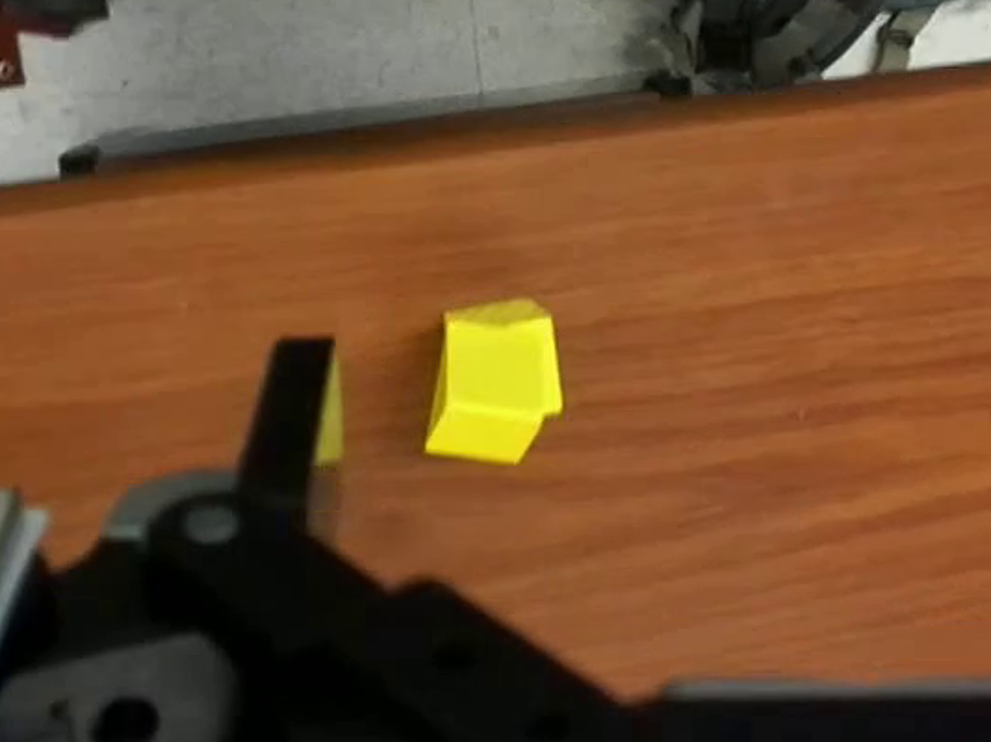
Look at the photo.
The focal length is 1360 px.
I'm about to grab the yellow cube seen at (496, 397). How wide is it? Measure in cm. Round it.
4 centimeters, roughly.

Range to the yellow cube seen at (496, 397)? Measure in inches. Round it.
16 inches from the camera.

